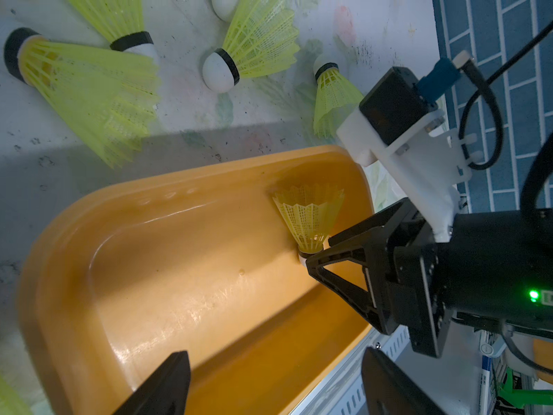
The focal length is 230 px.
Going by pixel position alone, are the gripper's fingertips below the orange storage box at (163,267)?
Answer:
yes
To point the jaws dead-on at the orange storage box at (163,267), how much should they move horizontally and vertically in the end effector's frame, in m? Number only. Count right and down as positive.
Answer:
[-0.085, 0.021]
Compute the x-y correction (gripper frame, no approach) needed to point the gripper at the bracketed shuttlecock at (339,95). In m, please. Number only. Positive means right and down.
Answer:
[0.065, -0.087]
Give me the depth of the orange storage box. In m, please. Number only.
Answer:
0.176
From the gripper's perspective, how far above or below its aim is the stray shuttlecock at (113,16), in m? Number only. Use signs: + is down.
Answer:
-0.127
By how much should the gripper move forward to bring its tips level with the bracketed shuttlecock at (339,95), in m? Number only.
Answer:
0.203
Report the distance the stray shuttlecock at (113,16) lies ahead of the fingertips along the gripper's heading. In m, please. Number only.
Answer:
0.113
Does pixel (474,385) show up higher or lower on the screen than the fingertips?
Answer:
lower
